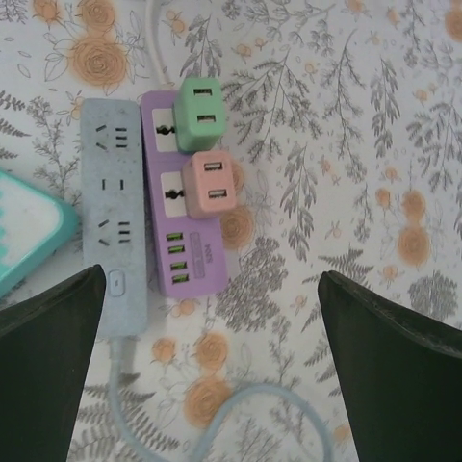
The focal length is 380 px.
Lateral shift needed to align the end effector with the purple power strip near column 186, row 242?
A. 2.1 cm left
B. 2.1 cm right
A.
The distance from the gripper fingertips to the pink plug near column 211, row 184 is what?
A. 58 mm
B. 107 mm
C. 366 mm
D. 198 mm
B.
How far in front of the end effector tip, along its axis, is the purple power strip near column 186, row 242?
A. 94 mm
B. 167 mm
A.
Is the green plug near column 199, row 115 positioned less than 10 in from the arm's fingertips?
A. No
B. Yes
B.
